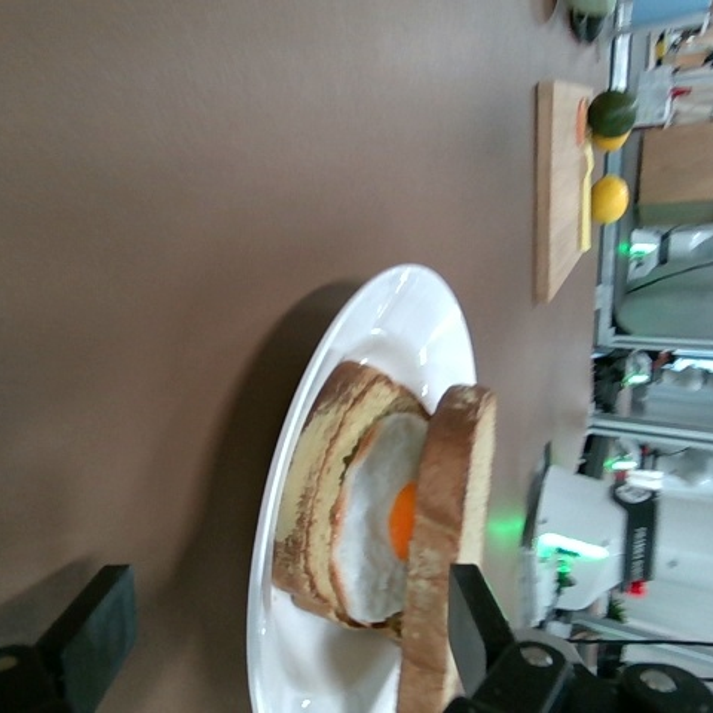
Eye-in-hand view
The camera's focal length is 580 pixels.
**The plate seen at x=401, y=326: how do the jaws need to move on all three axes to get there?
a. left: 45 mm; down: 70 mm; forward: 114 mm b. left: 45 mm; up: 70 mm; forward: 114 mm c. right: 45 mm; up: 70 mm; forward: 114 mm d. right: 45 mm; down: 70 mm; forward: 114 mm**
c

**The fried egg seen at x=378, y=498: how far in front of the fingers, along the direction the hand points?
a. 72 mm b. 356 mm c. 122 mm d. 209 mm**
a

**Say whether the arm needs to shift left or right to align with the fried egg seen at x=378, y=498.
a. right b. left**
a

